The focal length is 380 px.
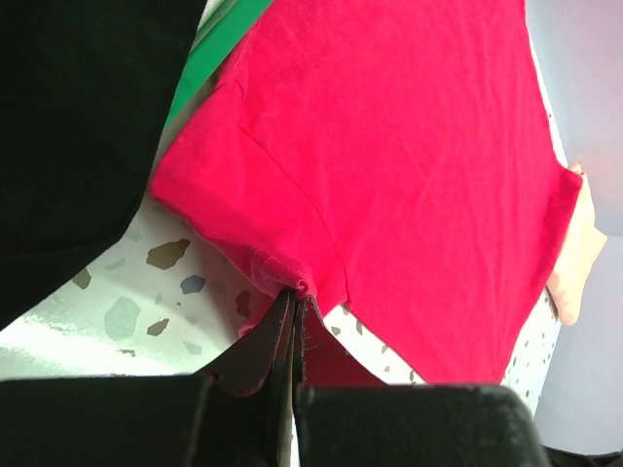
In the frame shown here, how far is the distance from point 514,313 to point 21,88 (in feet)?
2.14

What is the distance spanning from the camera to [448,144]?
0.41 m

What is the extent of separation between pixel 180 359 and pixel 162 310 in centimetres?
3.5

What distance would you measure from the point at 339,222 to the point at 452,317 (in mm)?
237

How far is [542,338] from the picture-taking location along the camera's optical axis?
2.398 ft

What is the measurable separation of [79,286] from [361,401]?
20.2cm

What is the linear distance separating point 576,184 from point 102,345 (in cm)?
72.6

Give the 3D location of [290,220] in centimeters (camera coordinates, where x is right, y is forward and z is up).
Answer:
(-2.0, 27.9, 1.2)

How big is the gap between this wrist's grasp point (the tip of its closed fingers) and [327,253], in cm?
16.0

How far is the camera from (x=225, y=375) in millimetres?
72

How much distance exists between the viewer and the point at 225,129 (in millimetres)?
230

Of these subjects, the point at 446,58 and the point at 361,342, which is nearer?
the point at 361,342

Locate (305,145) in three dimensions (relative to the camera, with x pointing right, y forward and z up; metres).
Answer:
(-0.009, 0.277, 0.066)

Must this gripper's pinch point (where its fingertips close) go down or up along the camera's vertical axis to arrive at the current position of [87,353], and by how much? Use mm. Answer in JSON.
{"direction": "down", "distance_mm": 37}

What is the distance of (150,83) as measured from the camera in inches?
5.30

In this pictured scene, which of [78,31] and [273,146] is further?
[273,146]

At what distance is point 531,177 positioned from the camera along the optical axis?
22.91 inches

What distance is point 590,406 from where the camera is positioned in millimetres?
749

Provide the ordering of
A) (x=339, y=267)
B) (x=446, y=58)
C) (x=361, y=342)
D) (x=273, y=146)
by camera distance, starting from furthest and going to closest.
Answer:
(x=446, y=58), (x=361, y=342), (x=339, y=267), (x=273, y=146)

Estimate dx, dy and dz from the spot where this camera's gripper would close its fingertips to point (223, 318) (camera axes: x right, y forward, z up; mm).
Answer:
(-54, 101, -30)

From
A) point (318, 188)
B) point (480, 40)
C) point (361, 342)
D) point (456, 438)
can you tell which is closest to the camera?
point (456, 438)

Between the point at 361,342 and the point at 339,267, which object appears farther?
the point at 361,342

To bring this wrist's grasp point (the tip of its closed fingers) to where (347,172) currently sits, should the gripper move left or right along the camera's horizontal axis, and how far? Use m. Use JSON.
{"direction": "right", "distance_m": 0.032}

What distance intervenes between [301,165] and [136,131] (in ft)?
0.50

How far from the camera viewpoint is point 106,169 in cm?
13.2

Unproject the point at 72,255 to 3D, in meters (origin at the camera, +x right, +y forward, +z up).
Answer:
(-0.077, 0.118, -0.006)

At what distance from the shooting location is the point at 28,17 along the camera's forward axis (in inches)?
4.34
